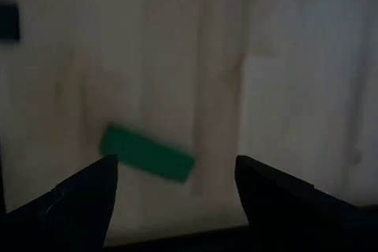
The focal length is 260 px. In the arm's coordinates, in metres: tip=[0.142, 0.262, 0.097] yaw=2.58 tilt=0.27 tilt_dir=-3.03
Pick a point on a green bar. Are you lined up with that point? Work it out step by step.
Green bar: at (147, 154)
Spot straight below the gripper: (139, 118)
Offset right in the image ≈ 0.005 m
Offset up in the image ≈ -0.029 m
Image right, in the arm's axes = (cos(yaw), sin(yaw)) = (cos(2.58), sin(2.58)) = (-0.846, 0.533)
Image up, in the arm's axes = (-sin(yaw), cos(yaw)) = (-0.533, -0.846)
Move = offset right · image right + offset up · image up = 0.005 · (-0.846, 0.533) + (-0.029) · (-0.533, -0.846) = (0.011, 0.027) m
Target = tip + move = (0.142, 0.262) + (0.011, 0.027) = (0.153, 0.289) m
Distance to move = √(0.011² + 0.027²) = 0.029 m
Lined up (within 0.02 m)? 0.029 ≥ 0.02, so no
